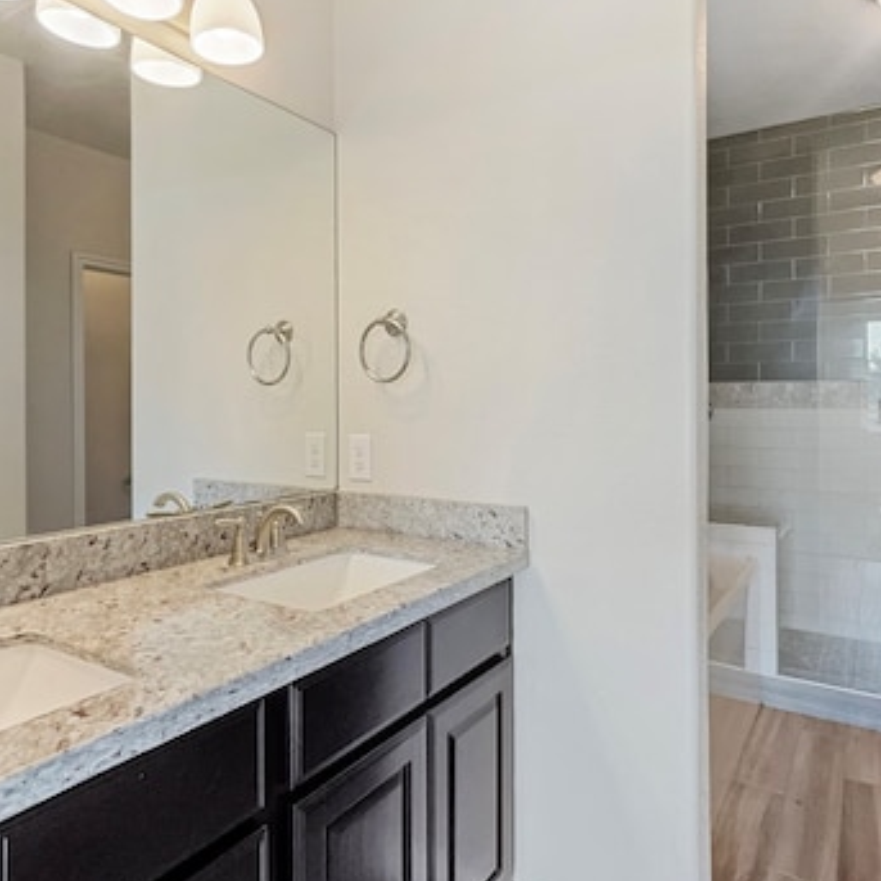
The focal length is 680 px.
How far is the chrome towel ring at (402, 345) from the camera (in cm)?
181.9
